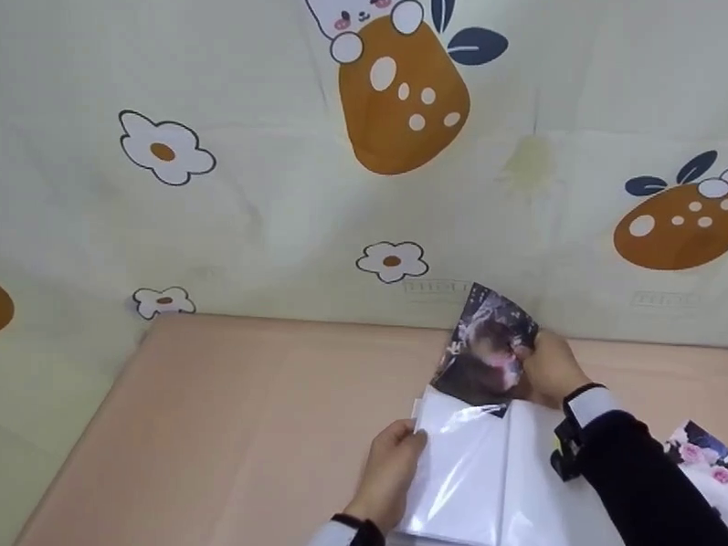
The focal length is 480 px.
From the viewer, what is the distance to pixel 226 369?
71.1cm

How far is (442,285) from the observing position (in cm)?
61.9

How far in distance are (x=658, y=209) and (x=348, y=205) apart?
323mm

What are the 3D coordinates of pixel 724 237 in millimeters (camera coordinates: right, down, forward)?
(377, -37, 441)

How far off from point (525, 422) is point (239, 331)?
1.428ft

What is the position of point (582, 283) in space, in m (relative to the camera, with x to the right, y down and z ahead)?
(0.265, 0.013, 0.546)

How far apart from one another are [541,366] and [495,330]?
95 millimetres

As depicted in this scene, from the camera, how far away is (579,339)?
621mm

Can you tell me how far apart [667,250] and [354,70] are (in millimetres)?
374

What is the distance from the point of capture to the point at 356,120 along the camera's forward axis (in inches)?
16.66

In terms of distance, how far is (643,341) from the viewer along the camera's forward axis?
607 millimetres

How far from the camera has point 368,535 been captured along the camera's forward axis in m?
0.434

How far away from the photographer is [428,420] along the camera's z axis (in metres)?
0.555

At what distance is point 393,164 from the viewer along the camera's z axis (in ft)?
1.375

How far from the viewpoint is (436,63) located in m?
0.343

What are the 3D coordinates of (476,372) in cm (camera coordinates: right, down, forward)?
(14.1, 12.5, 58.8)

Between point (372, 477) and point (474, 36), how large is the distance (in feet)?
1.305

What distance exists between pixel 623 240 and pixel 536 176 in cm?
13.0
